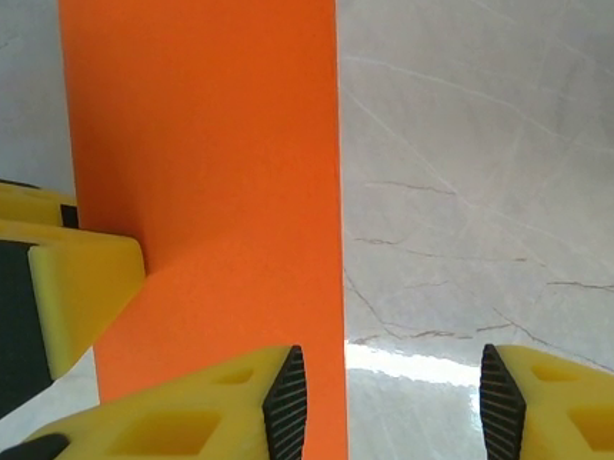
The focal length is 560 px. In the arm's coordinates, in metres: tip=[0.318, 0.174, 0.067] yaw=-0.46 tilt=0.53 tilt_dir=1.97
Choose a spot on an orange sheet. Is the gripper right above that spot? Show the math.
Orange sheet: at (200, 37)
Where the gripper would land: (479, 272)
Offset right in the image ≈ -0.081 m
Offset up in the image ≈ 0.062 m
Image right, in the arm's axes = (cos(yaw), sin(yaw)) = (cos(-0.46), sin(-0.46)) = (0.896, -0.444)
Image up, in the arm's axes = (-sin(yaw), cos(yaw)) = (0.444, 0.896)
Move = offset right · image right + offset up · image up = -0.081 · (0.896, -0.444) + 0.062 · (0.444, 0.896) = (-0.045, 0.092) m
Target = tip + move = (0.318, 0.174) + (-0.045, 0.092) = (0.273, 0.266) m
Distance to move = √((-0.045)² + 0.092²) = 0.102 m
Lined up (within 0.02 m)? 0.102 ≥ 0.02, so no
